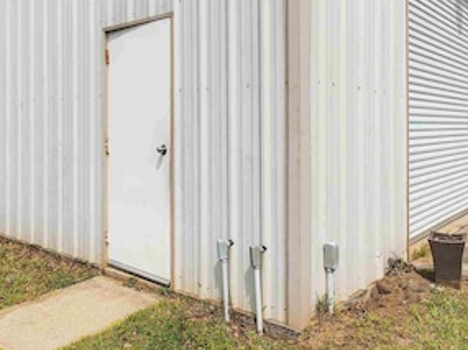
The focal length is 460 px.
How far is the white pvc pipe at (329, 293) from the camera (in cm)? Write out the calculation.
Endpoints: (329, 267), (329, 314)
Real span ≈ 30.9 cm
Apparent span = 314 - 267 = 47 px
Distance = focal length × real span / apparent span = 460 × 30.9 / 47 = 302.4 cm
